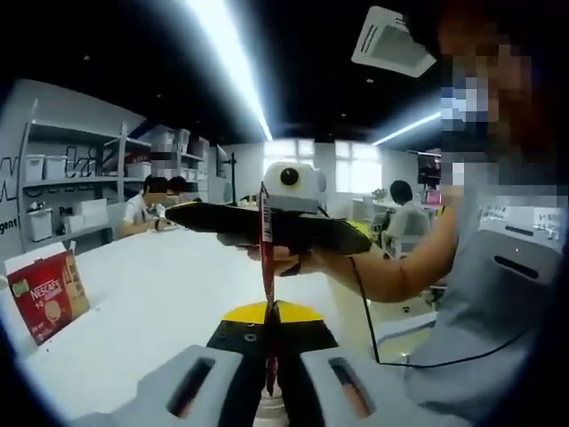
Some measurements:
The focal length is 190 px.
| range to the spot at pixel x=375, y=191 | 15.2 feet |
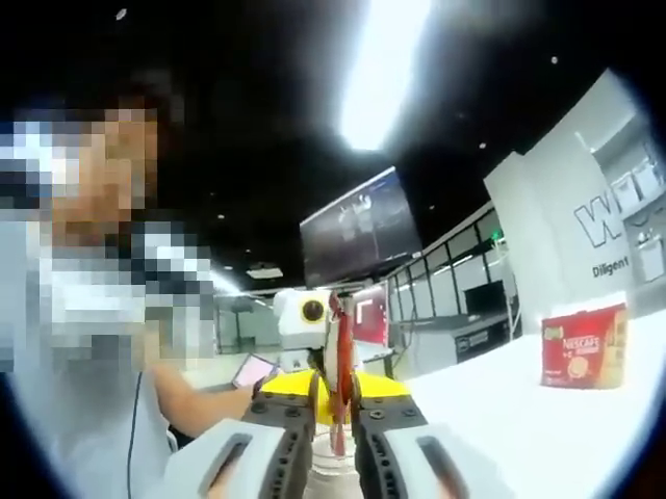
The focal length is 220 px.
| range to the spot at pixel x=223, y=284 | 15.0 feet |
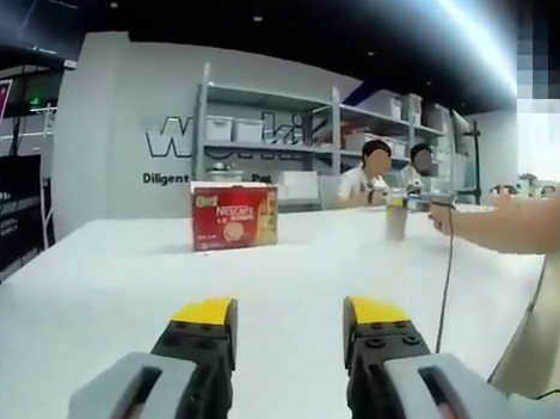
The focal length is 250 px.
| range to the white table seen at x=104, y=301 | 1.1 feet |
